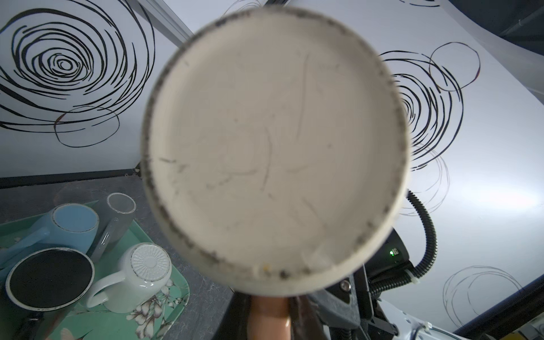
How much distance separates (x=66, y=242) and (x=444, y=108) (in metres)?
0.845

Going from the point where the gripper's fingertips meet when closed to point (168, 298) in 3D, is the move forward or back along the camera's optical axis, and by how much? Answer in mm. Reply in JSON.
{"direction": "forward", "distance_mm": 332}

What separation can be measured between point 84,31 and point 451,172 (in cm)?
85.6

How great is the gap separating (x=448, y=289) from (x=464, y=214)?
20.5 cm

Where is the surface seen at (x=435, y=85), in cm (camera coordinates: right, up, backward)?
(44.8, 22.1, -51.2)

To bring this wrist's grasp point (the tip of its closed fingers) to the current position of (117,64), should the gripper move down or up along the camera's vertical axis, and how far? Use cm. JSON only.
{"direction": "up", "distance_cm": 25.8}

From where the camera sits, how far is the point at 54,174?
44.5 cm

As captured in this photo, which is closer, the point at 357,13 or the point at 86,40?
the point at 86,40

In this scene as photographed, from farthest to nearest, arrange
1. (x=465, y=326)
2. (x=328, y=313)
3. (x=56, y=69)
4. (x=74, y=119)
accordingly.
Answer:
(x=465, y=326), (x=74, y=119), (x=56, y=69), (x=328, y=313)

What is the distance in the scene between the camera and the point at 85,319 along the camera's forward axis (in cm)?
30.7

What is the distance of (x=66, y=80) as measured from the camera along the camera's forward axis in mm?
344

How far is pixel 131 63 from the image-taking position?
0.405 meters

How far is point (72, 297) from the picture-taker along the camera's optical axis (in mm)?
241

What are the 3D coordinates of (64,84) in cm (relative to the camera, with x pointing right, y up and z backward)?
(-37.5, 15.2, -34.5)

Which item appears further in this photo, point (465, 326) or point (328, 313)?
point (465, 326)

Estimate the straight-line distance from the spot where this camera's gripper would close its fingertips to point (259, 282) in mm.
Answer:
54

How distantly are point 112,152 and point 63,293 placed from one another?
0.398 metres

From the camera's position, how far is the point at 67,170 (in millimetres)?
465

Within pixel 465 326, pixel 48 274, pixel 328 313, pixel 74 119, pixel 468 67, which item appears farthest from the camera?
pixel 465 326

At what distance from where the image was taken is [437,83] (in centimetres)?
51.2

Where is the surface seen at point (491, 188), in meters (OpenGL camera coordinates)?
(0.586, -0.038, -0.502)

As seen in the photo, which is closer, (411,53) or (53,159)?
(53,159)

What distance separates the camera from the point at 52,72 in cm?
32.3

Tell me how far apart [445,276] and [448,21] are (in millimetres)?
645

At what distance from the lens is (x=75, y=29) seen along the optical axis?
0.306m

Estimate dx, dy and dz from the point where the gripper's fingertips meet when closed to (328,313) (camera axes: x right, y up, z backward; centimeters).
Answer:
(3.6, -2.9, -2.2)

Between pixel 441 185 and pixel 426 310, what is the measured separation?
34.5 cm
